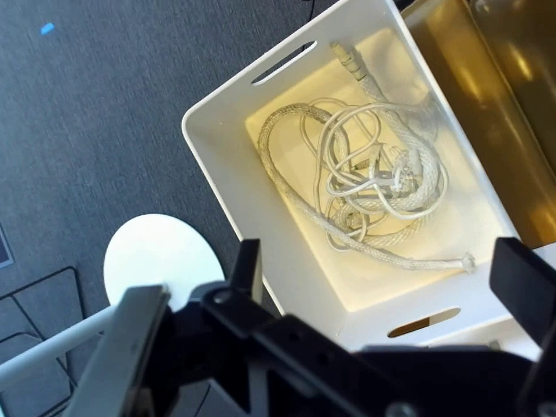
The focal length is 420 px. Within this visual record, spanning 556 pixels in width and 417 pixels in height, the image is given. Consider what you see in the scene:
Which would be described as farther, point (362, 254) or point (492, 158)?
point (362, 254)

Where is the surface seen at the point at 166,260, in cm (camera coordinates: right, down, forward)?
(-43.9, 20.7, 171.0)

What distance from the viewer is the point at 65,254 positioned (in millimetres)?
1982

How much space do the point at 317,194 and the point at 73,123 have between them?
1532mm

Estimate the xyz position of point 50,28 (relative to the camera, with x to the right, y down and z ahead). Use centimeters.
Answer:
(-93.1, -73.8, 180.3)

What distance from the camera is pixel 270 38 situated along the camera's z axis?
4.755 ft

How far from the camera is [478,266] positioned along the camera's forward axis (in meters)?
0.57

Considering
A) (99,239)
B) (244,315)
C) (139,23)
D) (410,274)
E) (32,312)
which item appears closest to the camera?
(244,315)

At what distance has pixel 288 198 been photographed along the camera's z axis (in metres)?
0.68

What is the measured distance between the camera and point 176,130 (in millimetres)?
1640

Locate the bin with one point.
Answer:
[268,231]

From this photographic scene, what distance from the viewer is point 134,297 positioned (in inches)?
4.51

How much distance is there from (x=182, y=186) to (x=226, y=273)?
37.7 centimetres

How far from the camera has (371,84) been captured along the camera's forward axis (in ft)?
1.89

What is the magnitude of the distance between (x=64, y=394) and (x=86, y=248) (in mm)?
821

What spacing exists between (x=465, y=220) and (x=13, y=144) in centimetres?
205.9

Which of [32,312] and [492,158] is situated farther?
[32,312]

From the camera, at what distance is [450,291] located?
1.841 feet
